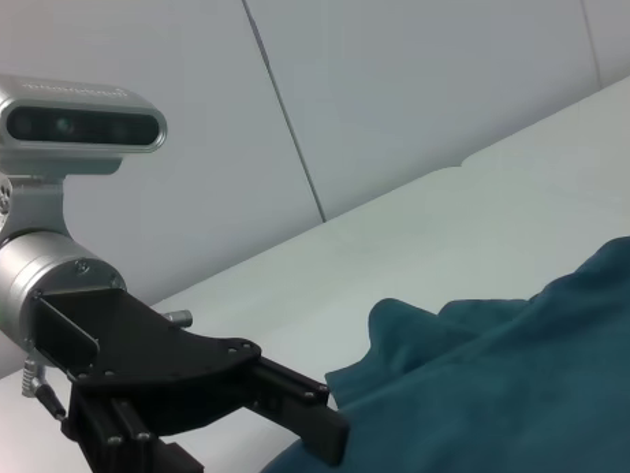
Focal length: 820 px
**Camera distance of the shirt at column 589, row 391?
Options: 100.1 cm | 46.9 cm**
46.9 cm

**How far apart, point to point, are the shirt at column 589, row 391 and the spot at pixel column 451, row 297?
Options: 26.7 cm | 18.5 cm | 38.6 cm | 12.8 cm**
18.5 cm

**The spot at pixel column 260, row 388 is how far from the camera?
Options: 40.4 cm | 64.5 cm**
40.4 cm

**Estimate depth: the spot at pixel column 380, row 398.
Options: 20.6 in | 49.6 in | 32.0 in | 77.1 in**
20.6 in

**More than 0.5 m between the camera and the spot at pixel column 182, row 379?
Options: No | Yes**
No

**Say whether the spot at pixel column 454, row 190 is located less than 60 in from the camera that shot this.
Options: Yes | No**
Yes

